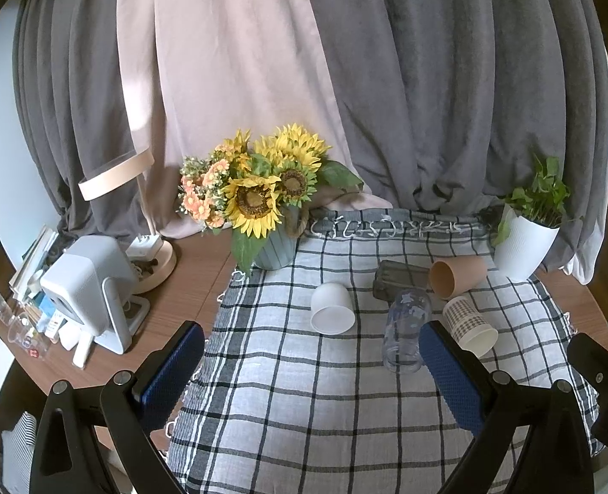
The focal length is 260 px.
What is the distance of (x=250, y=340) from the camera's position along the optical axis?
1.326 ft

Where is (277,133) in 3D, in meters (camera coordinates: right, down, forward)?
(-0.057, -0.243, 0.520)

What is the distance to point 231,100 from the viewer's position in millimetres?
462

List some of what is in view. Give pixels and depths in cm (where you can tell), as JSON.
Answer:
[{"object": "patterned paper cup", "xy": [469, 326], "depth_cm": 31.1}, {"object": "dark square glass", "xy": [399, 285]}, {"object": "tan cup", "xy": [456, 276], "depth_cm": 39.0}, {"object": "checked cloth", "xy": [314, 405], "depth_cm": 30.9}, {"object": "blue pot", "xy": [277, 248], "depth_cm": 50.3}, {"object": "lamp", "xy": [164, 265], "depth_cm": 54.0}]

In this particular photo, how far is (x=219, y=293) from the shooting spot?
0.51m

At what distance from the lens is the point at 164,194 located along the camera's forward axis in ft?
2.15

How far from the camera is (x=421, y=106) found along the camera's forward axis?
424mm

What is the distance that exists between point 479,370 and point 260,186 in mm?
334

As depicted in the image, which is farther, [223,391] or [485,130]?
[485,130]

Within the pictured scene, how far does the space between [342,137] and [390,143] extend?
0.13m

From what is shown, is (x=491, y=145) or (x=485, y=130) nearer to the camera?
(x=485, y=130)

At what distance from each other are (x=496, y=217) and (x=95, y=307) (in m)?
0.86

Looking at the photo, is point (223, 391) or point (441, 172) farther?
point (441, 172)

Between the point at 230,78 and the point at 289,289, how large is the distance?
44.4 cm

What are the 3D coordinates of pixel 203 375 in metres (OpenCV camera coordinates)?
(-0.160, 0.202, 0.356)

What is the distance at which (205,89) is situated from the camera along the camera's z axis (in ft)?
1.43

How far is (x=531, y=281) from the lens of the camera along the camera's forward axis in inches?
16.51

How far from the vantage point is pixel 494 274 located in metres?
0.46
